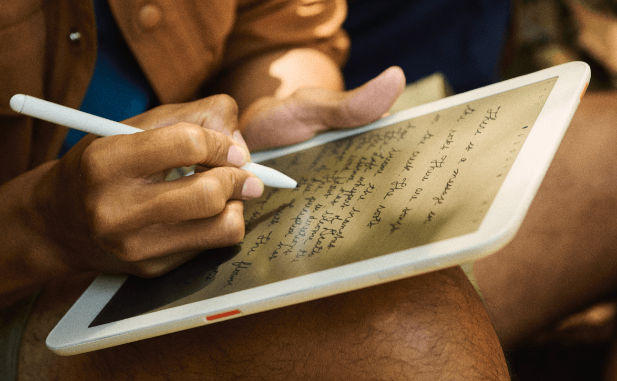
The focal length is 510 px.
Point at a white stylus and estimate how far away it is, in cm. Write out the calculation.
Location: (119, 128)
Edges: (10, 98), (297, 182)
Span in the image = √((297 − 10)² + (182 − 98)²) = 299 px
True span ≈ 14.8 cm
Distance from the camera = focal length × true span / span in the image = 510 × 14.8 / 299 = 25.2 cm
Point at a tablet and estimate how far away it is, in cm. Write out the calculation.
Location: (357, 214)
Edges: (53, 351), (583, 92)
Span in the image = √((583 − 53)² + (351 − 92)²) = 590 px
True span ≈ 28.0 cm
Distance from the camera = focal length × true span / span in the image = 510 × 28.0 / 590 = 24.2 cm
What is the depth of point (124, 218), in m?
0.241
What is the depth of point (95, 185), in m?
0.244
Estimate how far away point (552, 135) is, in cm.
22.8
